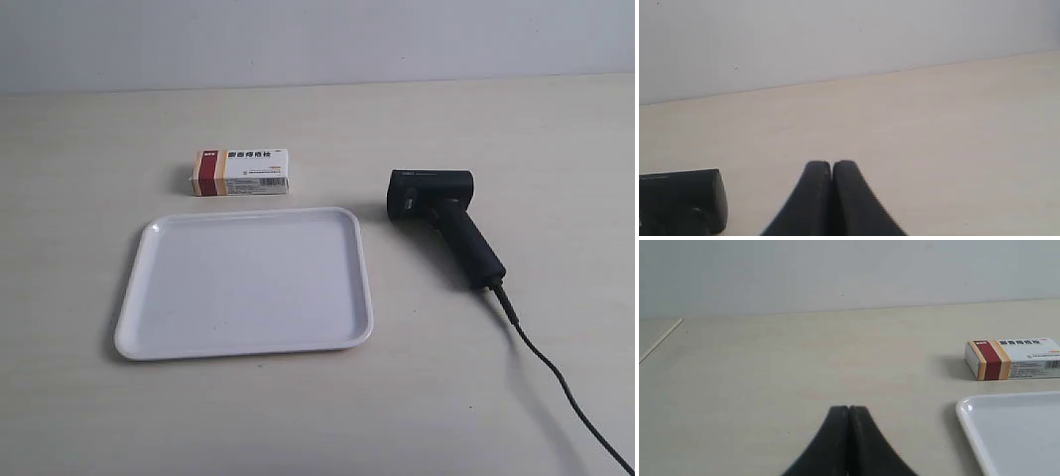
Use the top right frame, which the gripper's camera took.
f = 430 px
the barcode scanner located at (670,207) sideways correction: 0.141 m left
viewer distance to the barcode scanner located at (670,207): 0.391 m
